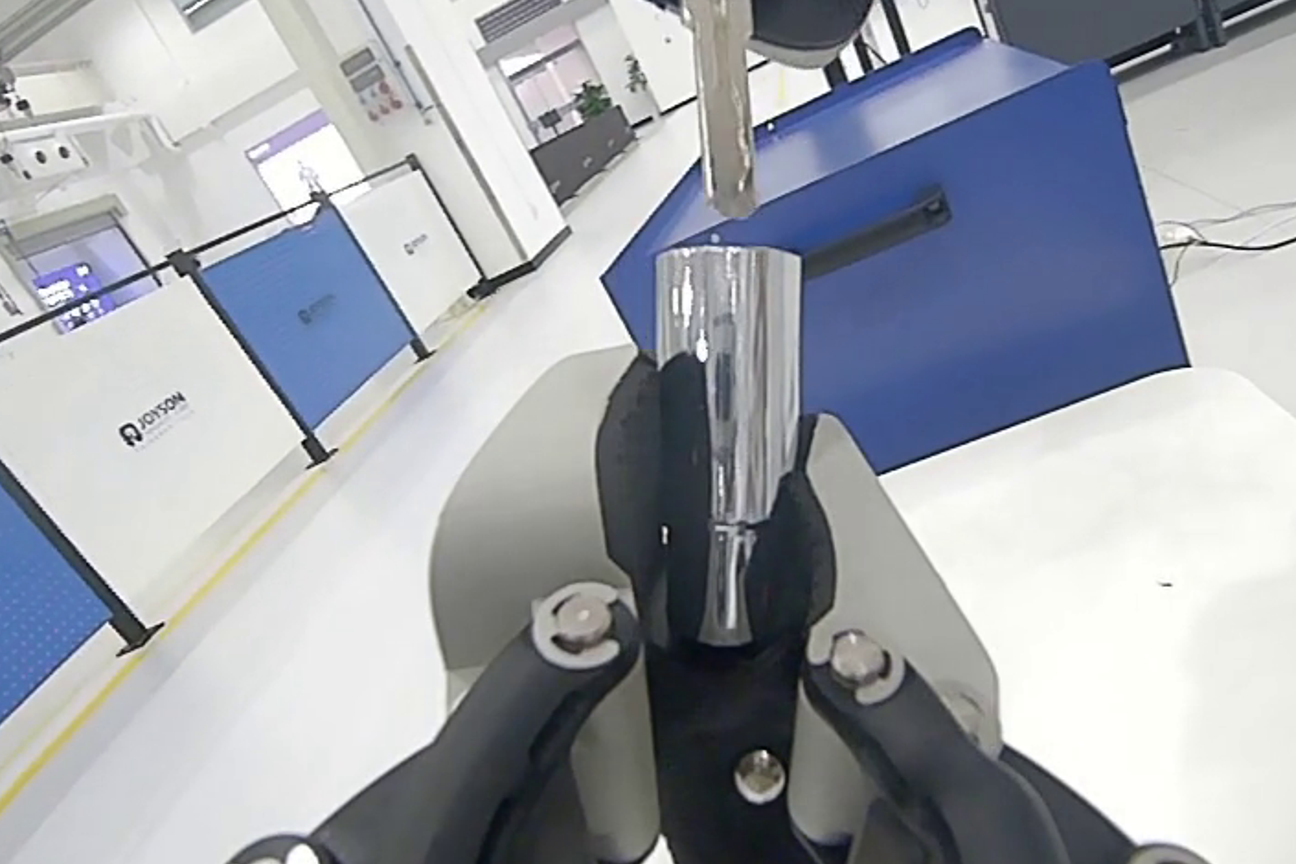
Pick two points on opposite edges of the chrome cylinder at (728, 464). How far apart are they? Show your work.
True size ≈ 5.2 cm
Endpoints: (728, 247), (728, 644)
Apparent size = 644 - 247 = 397 px
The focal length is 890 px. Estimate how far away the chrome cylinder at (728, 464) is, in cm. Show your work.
Distance = focal length * true size / apparent size = 890 * 5.2 / 397 = 11.7 cm
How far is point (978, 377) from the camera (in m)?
0.700
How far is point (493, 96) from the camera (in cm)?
630.6
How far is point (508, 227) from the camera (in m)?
6.277
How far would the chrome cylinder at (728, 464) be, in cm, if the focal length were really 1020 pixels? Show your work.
Distance = focal length * true size / apparent size = 1020 * 5.2 / 397 = 13.4 cm
